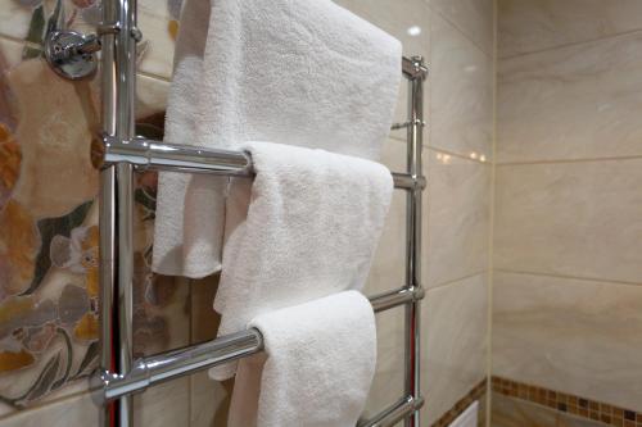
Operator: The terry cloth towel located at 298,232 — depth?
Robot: 637mm
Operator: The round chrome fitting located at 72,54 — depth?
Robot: 572mm
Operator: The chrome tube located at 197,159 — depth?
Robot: 540mm
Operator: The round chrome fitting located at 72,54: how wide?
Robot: 55mm
